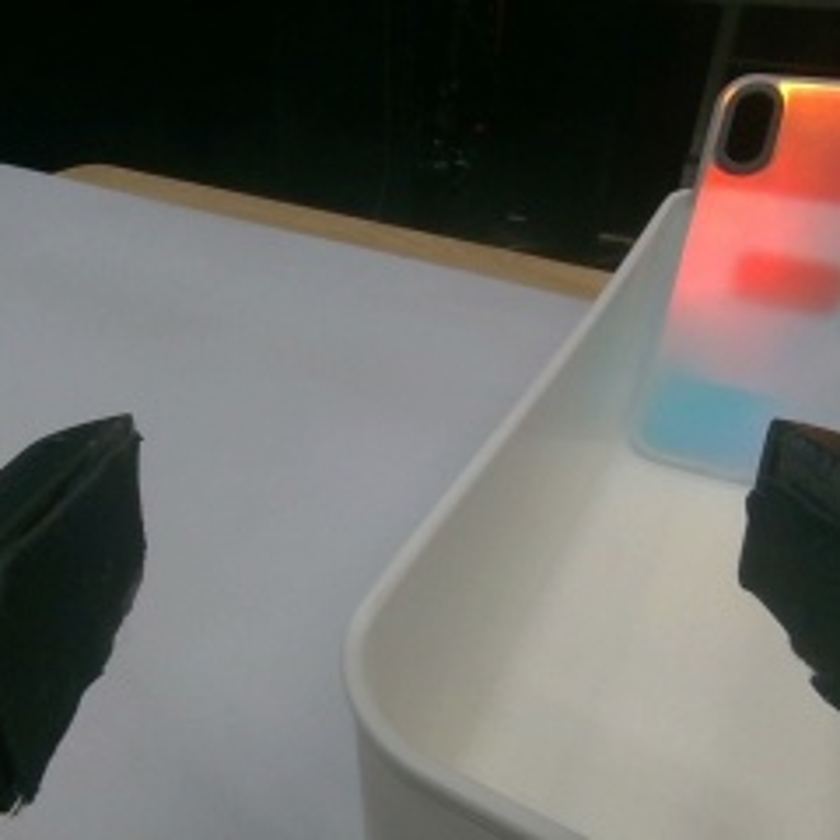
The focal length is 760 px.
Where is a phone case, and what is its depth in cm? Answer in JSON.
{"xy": [824, 148], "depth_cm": 26.6}
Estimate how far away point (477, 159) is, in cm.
200.6
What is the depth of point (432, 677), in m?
0.16
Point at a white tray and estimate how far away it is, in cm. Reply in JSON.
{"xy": [586, 705], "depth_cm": 21.0}
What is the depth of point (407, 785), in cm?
9.9
